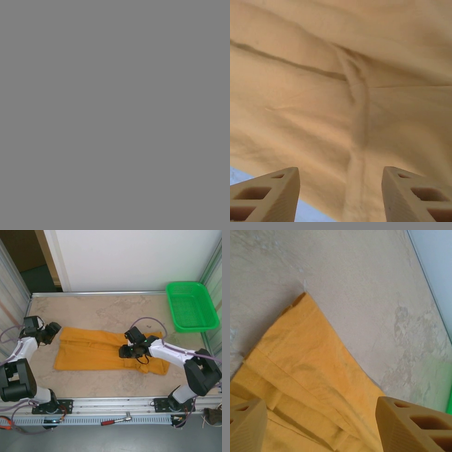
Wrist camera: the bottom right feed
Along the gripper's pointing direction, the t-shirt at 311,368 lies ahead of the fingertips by 100mm.
